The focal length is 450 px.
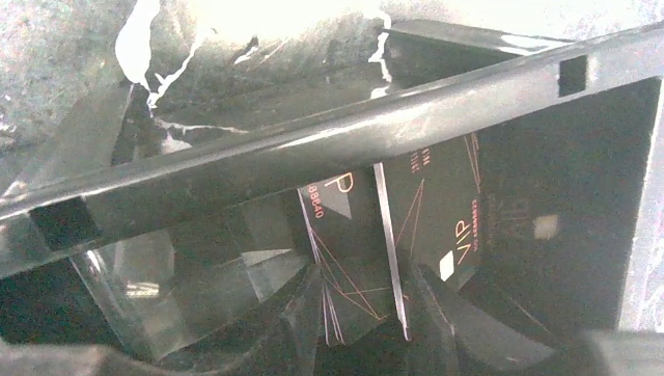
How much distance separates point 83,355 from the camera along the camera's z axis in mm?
34

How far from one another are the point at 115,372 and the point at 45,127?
11.7 centimetres

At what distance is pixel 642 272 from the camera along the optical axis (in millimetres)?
117

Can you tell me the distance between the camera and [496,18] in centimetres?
16.2

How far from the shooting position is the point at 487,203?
171mm

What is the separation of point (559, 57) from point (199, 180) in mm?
68

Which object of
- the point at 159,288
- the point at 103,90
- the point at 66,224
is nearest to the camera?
the point at 66,224

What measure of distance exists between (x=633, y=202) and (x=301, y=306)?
8.7 cm

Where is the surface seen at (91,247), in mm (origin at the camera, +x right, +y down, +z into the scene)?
(-35, 9, 68)

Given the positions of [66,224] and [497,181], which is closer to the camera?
[66,224]

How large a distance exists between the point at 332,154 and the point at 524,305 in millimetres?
127

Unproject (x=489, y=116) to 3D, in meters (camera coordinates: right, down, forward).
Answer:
(0.029, -0.013, 0.081)

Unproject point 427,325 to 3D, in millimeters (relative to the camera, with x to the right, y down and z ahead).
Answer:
(21, 31, 97)

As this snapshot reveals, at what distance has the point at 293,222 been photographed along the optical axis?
0.155 metres

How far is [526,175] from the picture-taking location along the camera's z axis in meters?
0.144

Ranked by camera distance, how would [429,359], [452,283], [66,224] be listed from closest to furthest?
[66,224] → [429,359] → [452,283]

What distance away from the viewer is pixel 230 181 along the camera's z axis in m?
0.071

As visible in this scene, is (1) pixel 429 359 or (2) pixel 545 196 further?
(2) pixel 545 196

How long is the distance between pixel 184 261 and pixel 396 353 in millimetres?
86

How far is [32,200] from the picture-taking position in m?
0.064

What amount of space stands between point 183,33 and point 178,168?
0.263ft

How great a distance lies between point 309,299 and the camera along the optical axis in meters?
0.118

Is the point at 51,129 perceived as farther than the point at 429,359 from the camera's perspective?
Yes
